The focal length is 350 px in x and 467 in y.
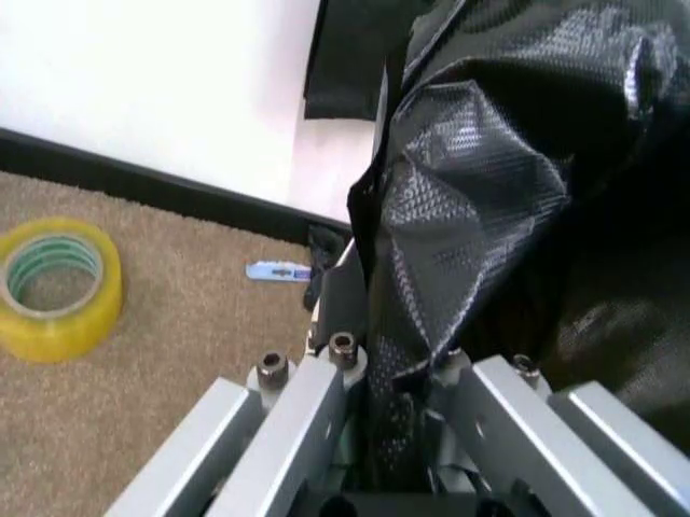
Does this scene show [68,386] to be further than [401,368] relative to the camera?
Yes

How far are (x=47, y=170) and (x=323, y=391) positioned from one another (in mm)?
552

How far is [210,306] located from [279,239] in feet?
0.47

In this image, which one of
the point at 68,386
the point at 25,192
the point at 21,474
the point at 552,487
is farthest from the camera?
the point at 25,192

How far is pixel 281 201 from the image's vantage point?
0.54m

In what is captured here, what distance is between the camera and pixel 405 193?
8.8cm

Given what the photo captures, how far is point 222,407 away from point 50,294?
0.45m

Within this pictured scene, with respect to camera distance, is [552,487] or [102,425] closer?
[552,487]

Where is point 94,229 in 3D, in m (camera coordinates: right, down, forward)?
(-0.304, -0.028, 0.418)

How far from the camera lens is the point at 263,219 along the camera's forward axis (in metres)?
0.55

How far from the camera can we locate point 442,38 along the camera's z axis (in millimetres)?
88

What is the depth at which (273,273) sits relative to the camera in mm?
540

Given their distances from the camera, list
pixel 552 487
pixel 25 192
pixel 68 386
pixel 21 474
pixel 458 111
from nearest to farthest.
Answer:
pixel 552 487
pixel 458 111
pixel 21 474
pixel 68 386
pixel 25 192

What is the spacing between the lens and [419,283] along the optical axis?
0.08 m

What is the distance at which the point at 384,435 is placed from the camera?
0.293ft

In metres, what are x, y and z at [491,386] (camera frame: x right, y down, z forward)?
(0.032, 0.021, 0.076)

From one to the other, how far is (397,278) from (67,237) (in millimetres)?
465

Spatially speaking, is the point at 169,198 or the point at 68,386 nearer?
the point at 68,386

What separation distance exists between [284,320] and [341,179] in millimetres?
179

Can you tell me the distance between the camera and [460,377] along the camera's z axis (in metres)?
0.09

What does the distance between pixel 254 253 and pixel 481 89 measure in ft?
1.63

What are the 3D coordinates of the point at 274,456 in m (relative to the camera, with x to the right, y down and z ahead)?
(-0.013, 0.027, 0.063)

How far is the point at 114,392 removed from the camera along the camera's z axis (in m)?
0.38
